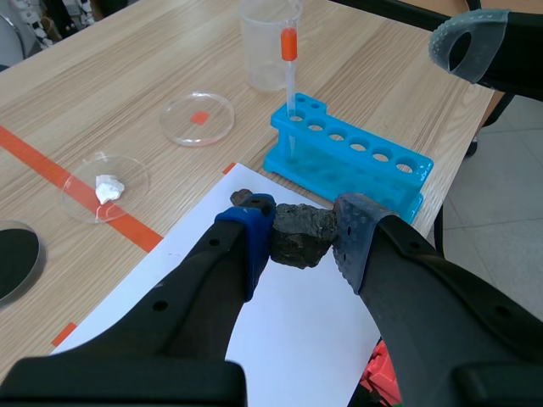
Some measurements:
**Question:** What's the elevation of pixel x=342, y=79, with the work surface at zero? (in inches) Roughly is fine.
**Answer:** 0

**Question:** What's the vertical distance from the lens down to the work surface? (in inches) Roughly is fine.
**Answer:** 11

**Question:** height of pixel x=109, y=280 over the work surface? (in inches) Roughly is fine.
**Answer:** 0

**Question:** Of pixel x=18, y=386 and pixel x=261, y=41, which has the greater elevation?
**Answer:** pixel x=18, y=386

